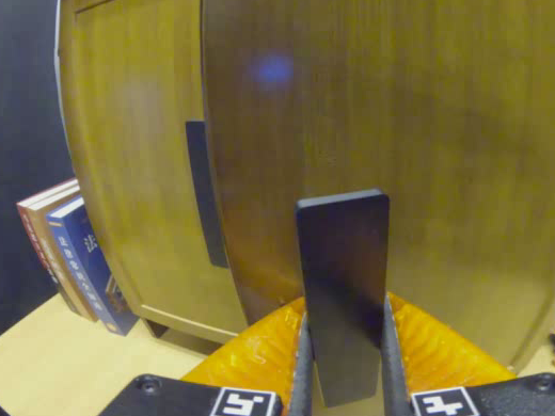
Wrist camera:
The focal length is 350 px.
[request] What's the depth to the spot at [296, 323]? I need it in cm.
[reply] ~11.9 cm
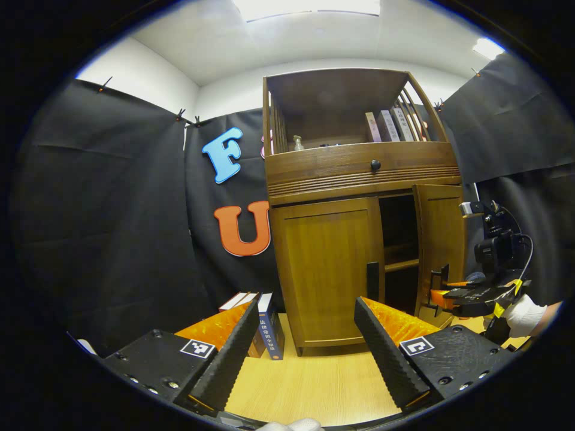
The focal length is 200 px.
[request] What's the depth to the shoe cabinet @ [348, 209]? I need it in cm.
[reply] ~43.4 cm
